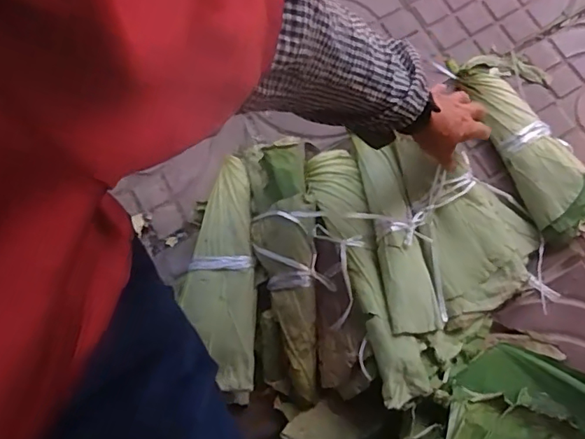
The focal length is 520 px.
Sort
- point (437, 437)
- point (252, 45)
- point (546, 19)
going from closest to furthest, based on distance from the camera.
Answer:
point (252, 45) < point (437, 437) < point (546, 19)

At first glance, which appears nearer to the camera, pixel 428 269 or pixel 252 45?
pixel 252 45

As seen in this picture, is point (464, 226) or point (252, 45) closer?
point (252, 45)

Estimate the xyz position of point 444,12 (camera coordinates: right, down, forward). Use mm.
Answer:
(242, -328, 792)

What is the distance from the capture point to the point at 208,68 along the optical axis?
10.32 inches

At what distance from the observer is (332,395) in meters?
0.669

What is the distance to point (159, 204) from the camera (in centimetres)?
77.5

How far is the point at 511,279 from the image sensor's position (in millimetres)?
646

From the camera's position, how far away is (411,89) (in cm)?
46.4

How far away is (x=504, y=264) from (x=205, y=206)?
423 millimetres

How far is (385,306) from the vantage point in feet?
1.931

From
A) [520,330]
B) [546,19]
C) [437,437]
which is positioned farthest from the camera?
[546,19]

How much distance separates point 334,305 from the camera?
0.654 meters

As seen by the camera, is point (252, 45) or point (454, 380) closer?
point (252, 45)

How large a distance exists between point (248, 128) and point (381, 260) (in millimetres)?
311

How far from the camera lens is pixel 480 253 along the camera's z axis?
2.126 feet

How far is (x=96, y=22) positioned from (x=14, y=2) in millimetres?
26

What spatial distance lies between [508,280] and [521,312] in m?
0.059

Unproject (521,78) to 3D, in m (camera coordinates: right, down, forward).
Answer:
(0.350, -0.216, 0.751)

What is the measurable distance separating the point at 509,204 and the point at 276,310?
35.3 cm

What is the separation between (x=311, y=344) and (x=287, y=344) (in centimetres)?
3.0

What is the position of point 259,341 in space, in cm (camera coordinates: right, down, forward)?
(-4.1, 15.9, 68.5)

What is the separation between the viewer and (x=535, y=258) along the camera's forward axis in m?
0.679
